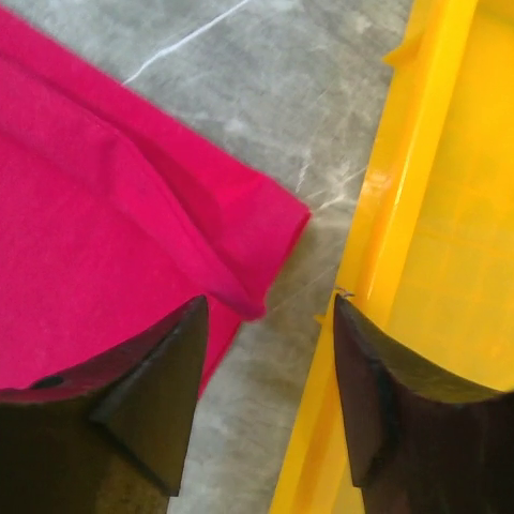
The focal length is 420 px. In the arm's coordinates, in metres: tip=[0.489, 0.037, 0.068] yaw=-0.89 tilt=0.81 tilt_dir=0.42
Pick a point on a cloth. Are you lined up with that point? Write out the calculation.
Cloth: at (88, 214)
Where the gripper would land if lowered straight down: (245, 284)
Offset right in the picture ~ -0.066 m
Offset up in the picture ~ 0.033 m
Picture right, in the arm's axes = (cos(yaw), sin(yaw)) = (cos(-0.89), sin(-0.89)) = (0.629, -0.777)
Picture up, in the arm's axes = (-sin(yaw), cos(yaw)) = (0.777, 0.629)
Move = offset right * picture right + offset up * picture up = -0.066 * (0.629, -0.777) + 0.033 * (0.777, 0.629) = (-0.016, 0.072) m
Goal = tip + move = (0.489, 0.037) + (-0.016, 0.072) = (0.473, 0.109) m
Length of the move = sqrt((-0.016)**2 + 0.072**2) = 0.074 m
Lined up (within 0.02 m)? 0.074 >= 0.02, so no
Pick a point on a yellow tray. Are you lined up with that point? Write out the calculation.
Yellow tray: at (479, 257)
Where the gripper would land if lowered straight down: (245, 284)
Offset right in the picture ~ 0.132 m
Offset up in the picture ~ 0.009 m
Picture right, in the arm's axes = (cos(yaw), sin(yaw)) = (cos(-0.89), sin(-0.89)) = (0.629, -0.777)
Picture up, in the arm's axes = (-sin(yaw), cos(yaw)) = (0.777, 0.629)
Move = offset right * picture right + offset up * picture up = 0.132 * (0.629, -0.777) + 0.009 * (0.777, 0.629) = (0.090, -0.097) m
Goal = tip + move = (0.489, 0.037) + (0.090, -0.097) = (0.579, -0.060) m
Length of the move = sqrt(0.090**2 + (-0.097)**2) = 0.132 m
Lined up (within 0.02 m)? 0.132 >= 0.02, so no
